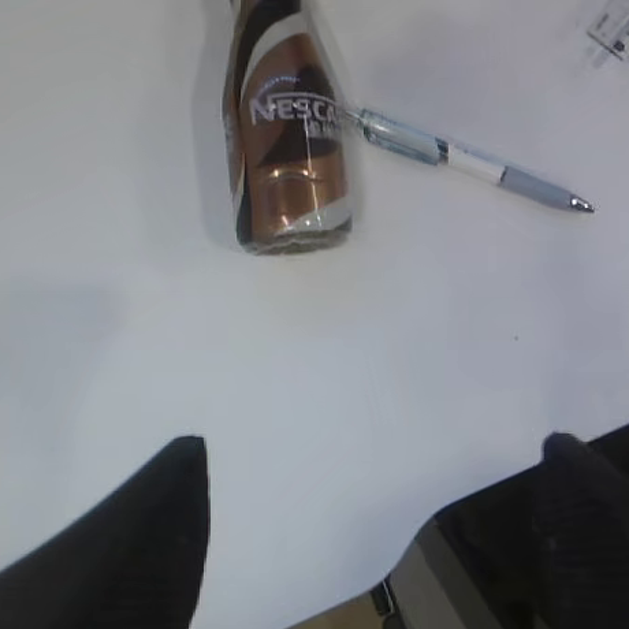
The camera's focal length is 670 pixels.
Would moving the gripper 10 centimetres in its pointing direction leave it still before the coffee located at x=286, y=130? Answer: Yes.
Vertically, in the gripper's view, how far is the coffee located at x=286, y=130 from the jaws' center line? Report lengths in cm. Answer: 3.6 centimetres up.
How far apart sideways are the gripper tips and the coffee located at x=286, y=130, and in what direction? Report lengths in cm. Answer: 3.8 centimetres left.
